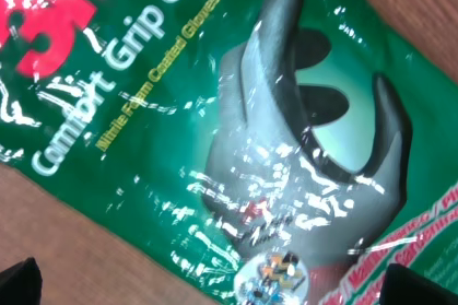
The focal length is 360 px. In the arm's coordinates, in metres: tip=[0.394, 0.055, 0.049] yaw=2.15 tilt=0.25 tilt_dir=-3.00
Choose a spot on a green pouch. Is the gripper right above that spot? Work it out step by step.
Green pouch: at (196, 88)
Going straight down, the gripper lands at: (198, 215)
Error right in the image ≈ -0.002 m
Error up in the image ≈ 0.049 m
Image right, in the arm's axes = (cos(yaw), sin(yaw)) = (cos(2.15), sin(2.15)) = (-0.547, 0.837)
Image up, in the arm's axes = (-sin(yaw), cos(yaw)) = (-0.837, -0.547)
Move = error right · image right + error up · image up = -0.002 · (-0.547, 0.837) + 0.049 · (-0.837, -0.547) = (-0.040, -0.028) m
Target = tip + move = (0.394, 0.055) + (-0.040, -0.028) = (0.354, 0.027) m
Distance to move = √((-0.040)² + (-0.028)²) = 0.049 m
Lined up (within 0.02 m)? 0.049 ≥ 0.02, so no
